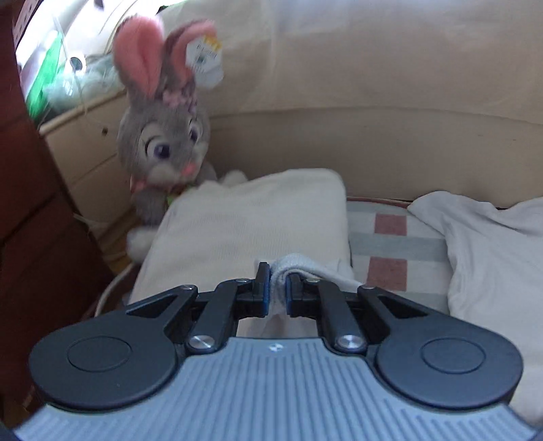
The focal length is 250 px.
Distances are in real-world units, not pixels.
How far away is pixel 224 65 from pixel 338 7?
1.031ft

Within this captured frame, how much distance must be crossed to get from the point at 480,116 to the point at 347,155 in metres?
0.326

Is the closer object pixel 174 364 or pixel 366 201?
pixel 174 364

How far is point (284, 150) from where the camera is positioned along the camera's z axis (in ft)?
2.010

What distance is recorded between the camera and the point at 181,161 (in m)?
0.470

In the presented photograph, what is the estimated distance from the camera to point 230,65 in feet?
1.765

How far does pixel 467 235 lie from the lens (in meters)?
0.423

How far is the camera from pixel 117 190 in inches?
24.77

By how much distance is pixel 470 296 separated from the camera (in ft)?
1.040

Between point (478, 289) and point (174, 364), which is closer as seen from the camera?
point (174, 364)

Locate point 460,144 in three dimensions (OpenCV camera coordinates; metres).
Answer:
(0.391, -0.158, 0.413)

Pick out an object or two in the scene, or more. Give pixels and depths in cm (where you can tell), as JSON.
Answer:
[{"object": "paper tag", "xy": [205, 59], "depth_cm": 36.3}, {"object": "dark red-brown wooden panel", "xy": [36, 237]}, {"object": "cream folded textile", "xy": [244, 224]}]

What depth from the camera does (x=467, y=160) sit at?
0.422 m

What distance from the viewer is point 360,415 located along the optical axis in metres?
0.040

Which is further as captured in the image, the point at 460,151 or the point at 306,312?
the point at 460,151

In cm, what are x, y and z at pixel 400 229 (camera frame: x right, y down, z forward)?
(25.9, 2.0, 48.0)

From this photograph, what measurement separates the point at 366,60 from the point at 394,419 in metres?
0.550

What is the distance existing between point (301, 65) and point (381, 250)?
16.47 inches
